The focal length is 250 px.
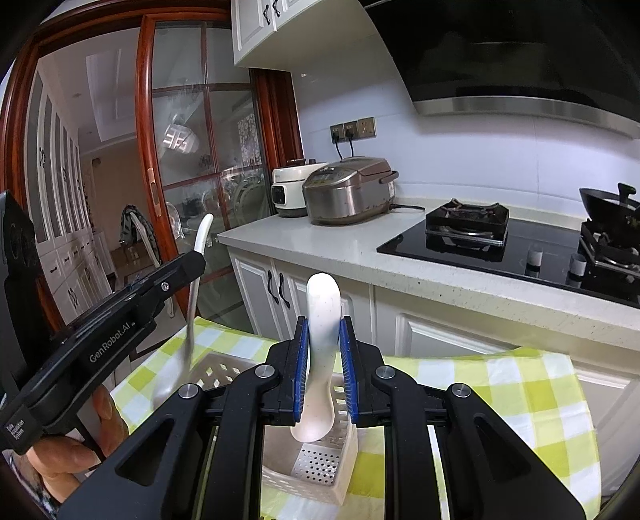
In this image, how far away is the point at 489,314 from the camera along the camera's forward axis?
0.325 metres

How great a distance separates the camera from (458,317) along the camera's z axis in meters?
0.394

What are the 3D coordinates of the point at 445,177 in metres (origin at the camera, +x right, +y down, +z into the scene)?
(0.475, -0.336, 0.821)

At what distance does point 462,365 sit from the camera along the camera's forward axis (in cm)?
31.3

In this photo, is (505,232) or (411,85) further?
(411,85)

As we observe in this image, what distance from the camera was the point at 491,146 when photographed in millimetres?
641

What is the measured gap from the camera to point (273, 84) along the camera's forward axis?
3.721ft

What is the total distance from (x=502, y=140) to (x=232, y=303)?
149.0cm

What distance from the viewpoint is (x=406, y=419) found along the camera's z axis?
0.186 ft

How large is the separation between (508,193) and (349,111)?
2.534 feet

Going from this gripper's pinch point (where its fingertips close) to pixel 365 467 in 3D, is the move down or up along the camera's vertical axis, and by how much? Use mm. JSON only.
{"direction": "down", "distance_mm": 190}

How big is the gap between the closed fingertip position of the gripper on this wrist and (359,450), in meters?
0.210

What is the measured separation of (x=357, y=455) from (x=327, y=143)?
4.117 feet

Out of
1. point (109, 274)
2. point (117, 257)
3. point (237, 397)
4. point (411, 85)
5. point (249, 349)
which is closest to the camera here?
point (237, 397)

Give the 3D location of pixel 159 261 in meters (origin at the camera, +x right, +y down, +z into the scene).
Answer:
(-1.486, -0.026, 1.918)

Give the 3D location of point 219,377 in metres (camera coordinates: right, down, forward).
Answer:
(-0.107, 0.118, 0.223)

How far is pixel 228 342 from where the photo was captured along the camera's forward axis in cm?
45.9

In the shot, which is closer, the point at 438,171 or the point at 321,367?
the point at 321,367

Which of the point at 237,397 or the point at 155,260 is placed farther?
the point at 155,260

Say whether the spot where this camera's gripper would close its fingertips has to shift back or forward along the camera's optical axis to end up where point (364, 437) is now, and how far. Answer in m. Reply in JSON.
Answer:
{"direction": "forward", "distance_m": 0.114}

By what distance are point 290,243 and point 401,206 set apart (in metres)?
0.490

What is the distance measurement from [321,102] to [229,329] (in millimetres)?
1140

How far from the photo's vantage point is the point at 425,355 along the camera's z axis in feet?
1.591

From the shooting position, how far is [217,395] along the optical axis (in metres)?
0.072

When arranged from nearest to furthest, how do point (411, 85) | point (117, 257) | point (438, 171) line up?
1. point (411, 85)
2. point (438, 171)
3. point (117, 257)

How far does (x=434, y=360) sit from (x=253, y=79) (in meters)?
1.530

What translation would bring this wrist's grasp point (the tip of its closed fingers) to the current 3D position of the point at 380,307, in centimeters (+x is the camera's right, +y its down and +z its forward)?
(12.9, 5.8, 40.2)
